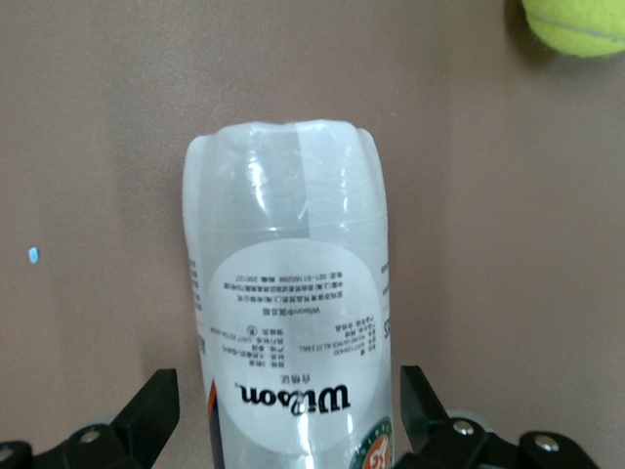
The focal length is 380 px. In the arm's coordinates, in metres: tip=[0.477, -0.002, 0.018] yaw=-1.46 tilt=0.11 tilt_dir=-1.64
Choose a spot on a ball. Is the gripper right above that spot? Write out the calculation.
Ball: at (582, 28)
Where the gripper would land: (289, 373)
Error right in the picture ≈ 0.116 m
Error up in the picture ≈ 0.140 m
Picture right, in the arm's axes = (cos(yaw), sin(yaw)) = (cos(-1.46), sin(-1.46)) = (0.111, -0.994)
Picture up, in the arm's axes = (-sin(yaw), cos(yaw)) = (0.994, 0.111)
Move = error right × picture right + error up × picture up = 0.116 × (0.111, -0.994) + 0.140 × (0.994, 0.111) = (0.152, -0.100) m
New position = tip + move = (0.477, -0.002) + (0.152, -0.100) = (0.629, -0.102) m
Length of the move = √(0.152² + (-0.100)²) = 0.182 m
Lined up (within 0.02 m)? 0.182 ≥ 0.02, so no
